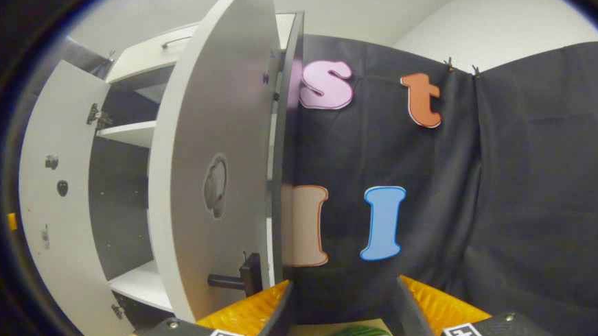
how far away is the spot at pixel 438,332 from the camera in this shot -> 5.6 cm or so.
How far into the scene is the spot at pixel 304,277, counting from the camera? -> That's 68.7 cm.
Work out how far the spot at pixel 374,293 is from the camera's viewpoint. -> Its depth is about 68.5 cm.
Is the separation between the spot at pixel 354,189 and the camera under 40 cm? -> No.
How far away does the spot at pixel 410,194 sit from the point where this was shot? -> It's roughly 72.1 cm from the lens.
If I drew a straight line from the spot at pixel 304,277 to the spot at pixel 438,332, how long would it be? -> It's about 72.3 cm.
